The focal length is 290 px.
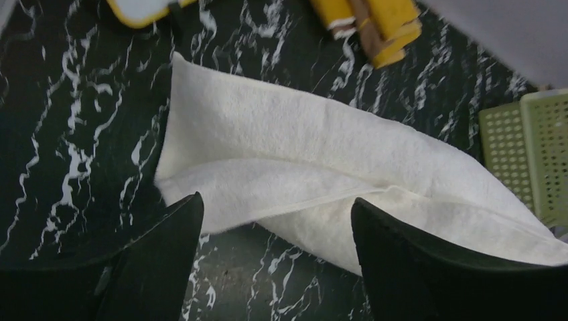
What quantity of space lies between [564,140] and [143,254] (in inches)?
33.93

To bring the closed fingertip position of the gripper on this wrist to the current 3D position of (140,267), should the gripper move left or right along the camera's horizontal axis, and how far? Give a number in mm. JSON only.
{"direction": "left", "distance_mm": 38}

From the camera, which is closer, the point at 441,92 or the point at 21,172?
the point at 21,172

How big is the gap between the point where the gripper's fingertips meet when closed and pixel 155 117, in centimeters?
24.5

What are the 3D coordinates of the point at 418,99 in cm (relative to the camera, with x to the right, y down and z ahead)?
(25.5, -11.6, 52.5)

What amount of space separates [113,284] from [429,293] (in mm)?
76

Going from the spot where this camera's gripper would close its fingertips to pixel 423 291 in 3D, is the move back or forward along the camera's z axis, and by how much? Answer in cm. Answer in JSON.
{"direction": "back", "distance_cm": 7.9}

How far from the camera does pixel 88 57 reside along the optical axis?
0.309m

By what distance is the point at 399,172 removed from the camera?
26.9 cm

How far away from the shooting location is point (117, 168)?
31.8cm

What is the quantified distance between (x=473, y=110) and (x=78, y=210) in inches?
27.52

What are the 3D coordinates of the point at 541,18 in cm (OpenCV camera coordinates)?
(50.0, -27.7, 54.6)

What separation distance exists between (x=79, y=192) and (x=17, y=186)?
0.169 feet

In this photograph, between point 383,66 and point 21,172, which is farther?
point 383,66

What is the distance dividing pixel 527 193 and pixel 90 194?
70.8cm

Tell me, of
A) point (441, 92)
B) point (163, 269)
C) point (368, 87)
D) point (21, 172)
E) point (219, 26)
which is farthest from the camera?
point (441, 92)

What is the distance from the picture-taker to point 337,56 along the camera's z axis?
17.72 inches

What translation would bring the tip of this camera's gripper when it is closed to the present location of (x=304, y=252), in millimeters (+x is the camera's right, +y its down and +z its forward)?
(39, 109, 266)

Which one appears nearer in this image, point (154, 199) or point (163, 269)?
point (163, 269)

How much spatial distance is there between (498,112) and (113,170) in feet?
2.178

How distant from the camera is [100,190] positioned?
311mm

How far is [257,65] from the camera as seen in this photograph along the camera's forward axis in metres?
0.392

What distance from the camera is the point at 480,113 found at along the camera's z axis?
1.938 ft

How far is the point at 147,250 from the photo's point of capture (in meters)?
0.086

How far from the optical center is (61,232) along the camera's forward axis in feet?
0.966

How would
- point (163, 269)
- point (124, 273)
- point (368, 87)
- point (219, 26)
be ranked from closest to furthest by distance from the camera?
point (124, 273), point (163, 269), point (219, 26), point (368, 87)

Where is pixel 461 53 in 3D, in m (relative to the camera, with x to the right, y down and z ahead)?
(0.371, -0.223, 0.582)
